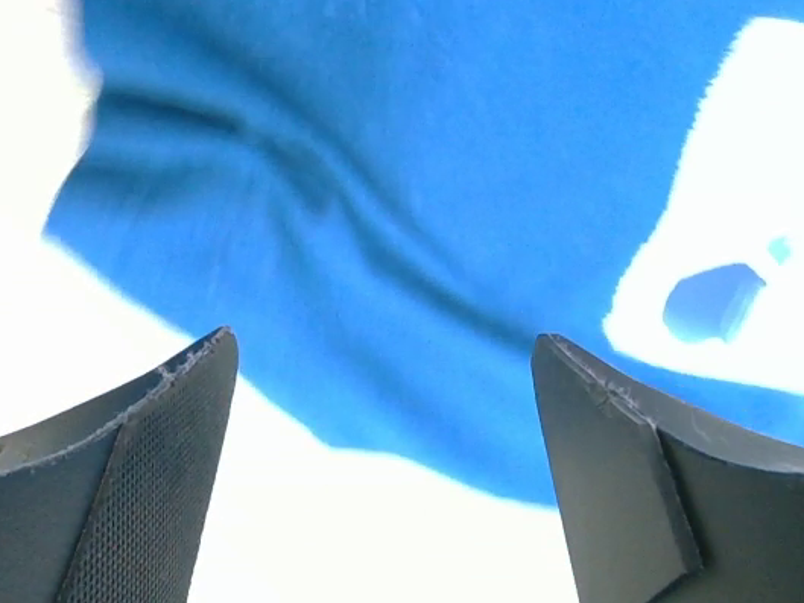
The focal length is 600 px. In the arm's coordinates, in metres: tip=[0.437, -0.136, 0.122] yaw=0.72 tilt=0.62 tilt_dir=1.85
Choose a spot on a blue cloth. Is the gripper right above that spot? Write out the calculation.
Blue cloth: pixel (392, 125)
Spot straight below the gripper: (313, 229)
Gap right in the image: about 0.034 m
Gap up in the image: about 0.042 m
Image right, in the arm's axes = (cos(yaw), sin(yaw)) = (cos(0.72), sin(0.72)) = (0.752, 0.659)
Image up, in the arm's axes = (-sin(yaw), cos(yaw)) = (-0.659, 0.752)
Move = gap right * image right + gap up * image up = 0.034 * (0.752, 0.659) + 0.042 * (-0.659, 0.752) = (-0.002, 0.054) m
Goal = tip + move = (0.437, -0.136) + (-0.002, 0.054) = (0.435, -0.082) m
Length of the move = sqrt((-0.002)^2 + 0.054^2) = 0.054 m
Lined up (within 0.02 m)? 0.054 >= 0.02, so no
